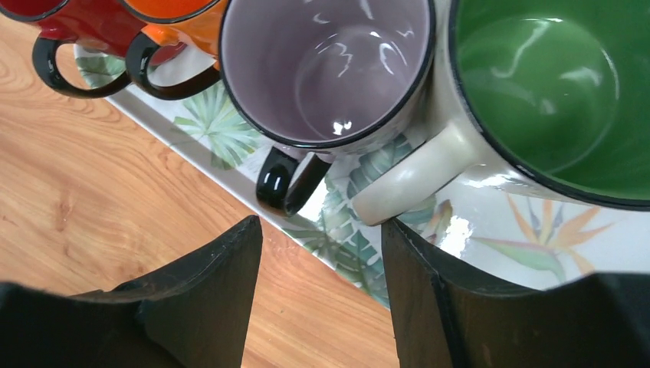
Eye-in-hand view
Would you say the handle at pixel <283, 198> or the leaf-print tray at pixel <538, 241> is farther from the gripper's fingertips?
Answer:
The leaf-print tray
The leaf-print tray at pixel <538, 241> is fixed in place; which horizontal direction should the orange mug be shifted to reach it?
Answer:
Right
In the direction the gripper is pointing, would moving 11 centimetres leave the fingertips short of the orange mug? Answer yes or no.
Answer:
No
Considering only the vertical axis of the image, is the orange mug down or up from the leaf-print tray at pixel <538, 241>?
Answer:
Up
